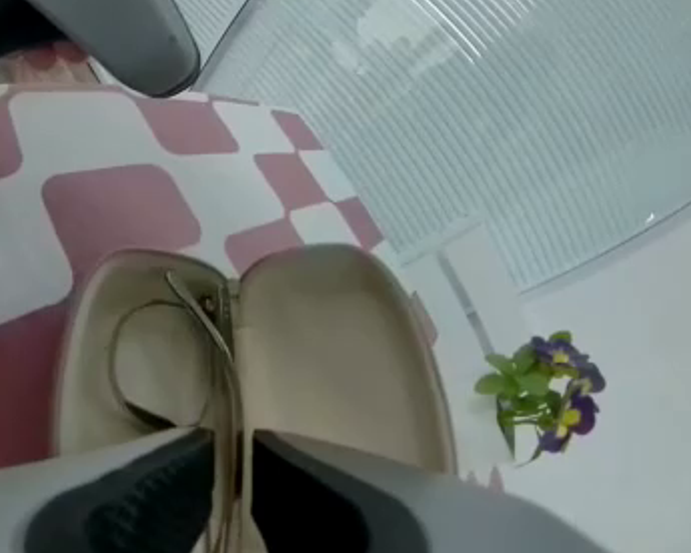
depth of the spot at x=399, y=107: 71.7 cm.
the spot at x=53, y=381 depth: 7.6 cm.
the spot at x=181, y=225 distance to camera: 15.8 cm.
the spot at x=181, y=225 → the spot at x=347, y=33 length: 79.6 cm.
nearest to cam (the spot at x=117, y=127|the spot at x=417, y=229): The spot at x=117, y=127.
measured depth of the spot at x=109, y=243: 11.7 cm.
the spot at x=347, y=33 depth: 68.0 cm.
